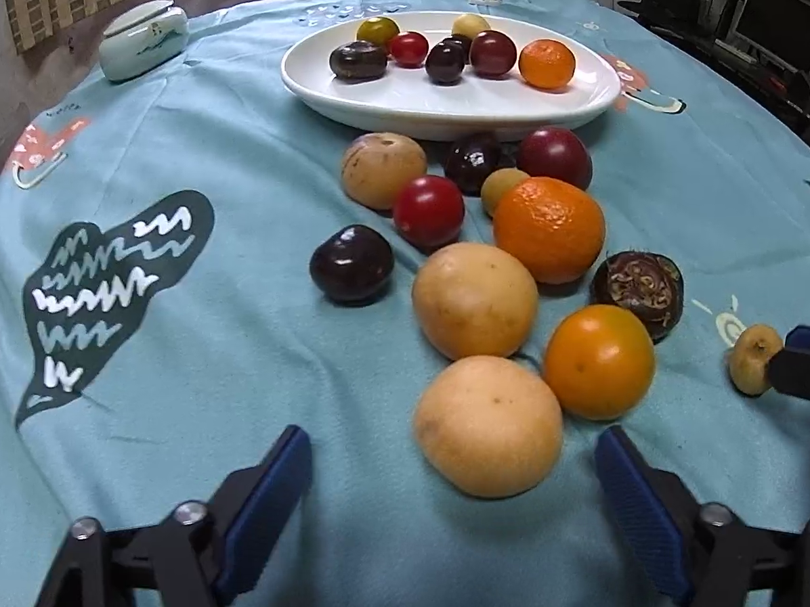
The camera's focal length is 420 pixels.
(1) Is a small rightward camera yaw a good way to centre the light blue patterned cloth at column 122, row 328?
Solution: No
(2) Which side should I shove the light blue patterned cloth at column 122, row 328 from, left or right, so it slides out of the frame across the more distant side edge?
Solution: Left
